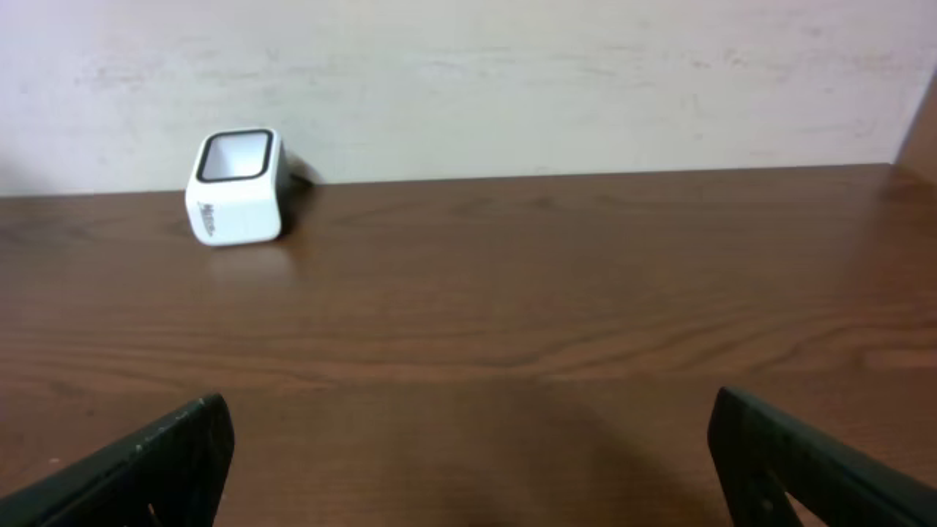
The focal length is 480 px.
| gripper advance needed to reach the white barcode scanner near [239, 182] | 39 cm |
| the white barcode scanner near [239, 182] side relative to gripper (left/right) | left |
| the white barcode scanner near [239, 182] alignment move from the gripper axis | left: 23 cm, down: 5 cm |
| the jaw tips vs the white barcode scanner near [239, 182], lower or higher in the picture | lower |
